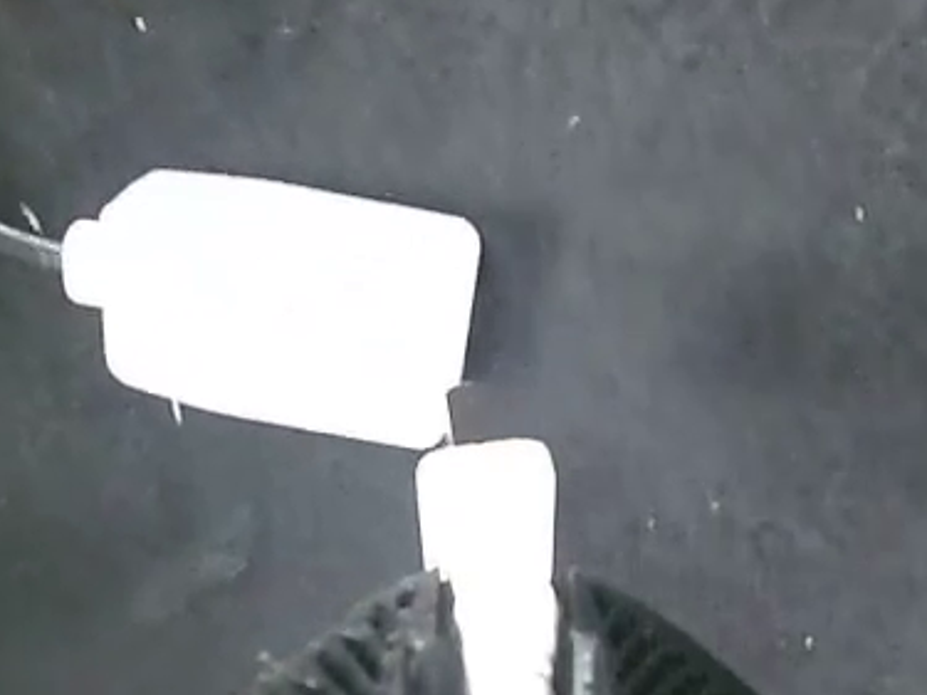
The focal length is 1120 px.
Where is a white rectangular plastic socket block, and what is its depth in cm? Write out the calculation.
Location: (263, 300)
Opposite edges: (61, 262), (465, 339)
Span in the image = √((465 − 61)² + (339 − 262)²) = 411 px
Physical span ≈ 5.3 cm
Distance = focal length × physical span / span in the image = 1120 × 5.3 / 411 = 14.4 cm
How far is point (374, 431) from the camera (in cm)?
15.9
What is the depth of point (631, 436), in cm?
17.9
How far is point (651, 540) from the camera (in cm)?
19.0
